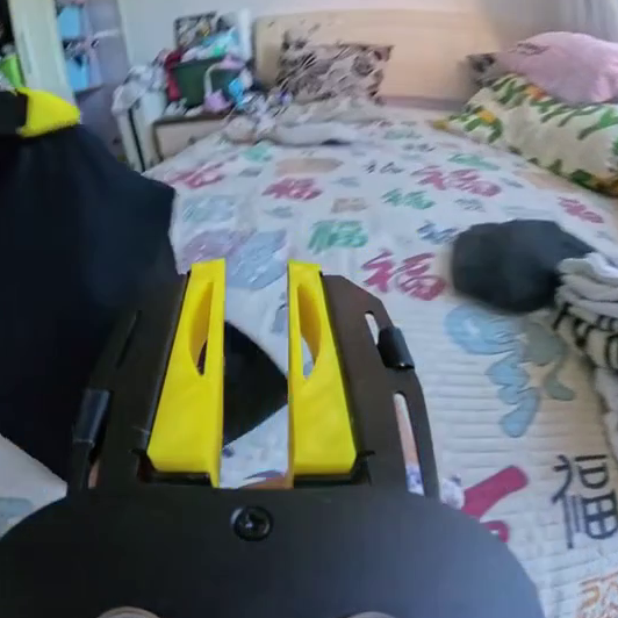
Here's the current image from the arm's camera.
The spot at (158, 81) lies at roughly 1668mm from the camera.
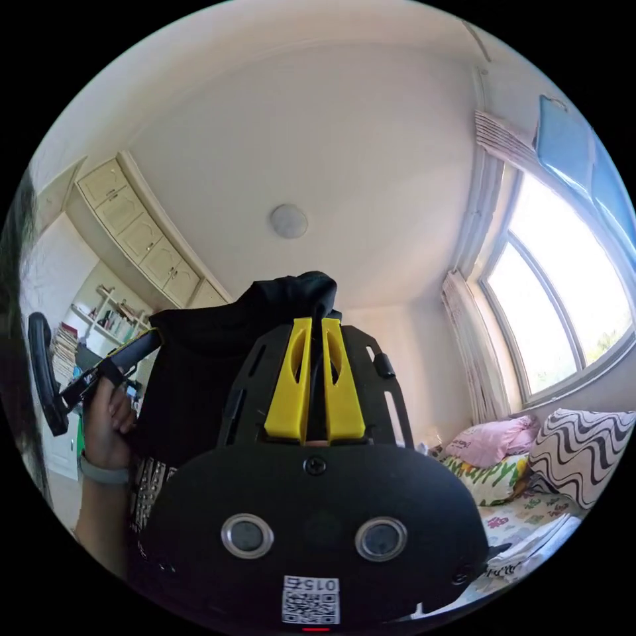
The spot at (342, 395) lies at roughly 71mm from the camera.
